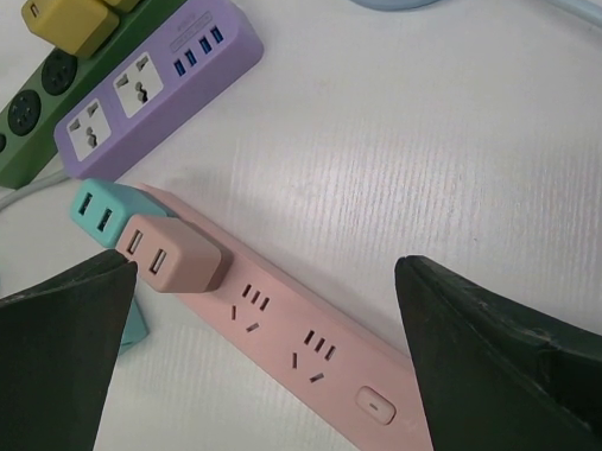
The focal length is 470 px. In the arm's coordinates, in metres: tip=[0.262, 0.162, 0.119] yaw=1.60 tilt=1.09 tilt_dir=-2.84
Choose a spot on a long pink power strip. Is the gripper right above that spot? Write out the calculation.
Long pink power strip: pixel (338, 368)
Where the gripper would land: (363, 267)
Offset right in the image ≈ -0.005 m
Offset up in the image ≈ -0.047 m
Image right, in the arm's axes = (cos(yaw), sin(yaw)) = (cos(1.60), sin(1.60)) = (-0.029, 1.000)
Image up, in the arm's axes = (-sin(yaw), cos(yaw)) = (-1.000, -0.029)
Move = offset right × image right + offset up × image up = -0.005 × (-0.029, 1.000) + (-0.047) × (-1.000, -0.029) = (0.047, -0.004) m
New position = tip + move = (0.262, 0.162) + (0.047, -0.004) = (0.309, 0.158) m
Length of the move = √(0.047² + (-0.004)²) = 0.047 m
Lined up (within 0.02 m)? 0.047 ≥ 0.02, so no
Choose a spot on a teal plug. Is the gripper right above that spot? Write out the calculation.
Teal plug: pixel (103, 207)
Where the gripper would land: (363, 267)
Offset right in the image ≈ -0.114 m
Offset up in the image ≈ 0.030 m
Image right, in the arm's axes = (cos(yaw), sin(yaw)) = (cos(1.60), sin(1.60)) = (-0.029, 1.000)
Image up, in the arm's axes = (-sin(yaw), cos(yaw)) = (-1.000, -0.029)
Move = offset right × image right + offset up × image up = -0.114 × (-0.029, 1.000) + 0.030 × (-1.000, -0.029) = (-0.027, -0.115) m
New position = tip + move = (0.262, 0.162) + (-0.027, -0.115) = (0.235, 0.047) m
Length of the move = √((-0.027)² + (-0.115)²) = 0.118 m
Lined up (within 0.02 m)? 0.118 ≥ 0.02, so no
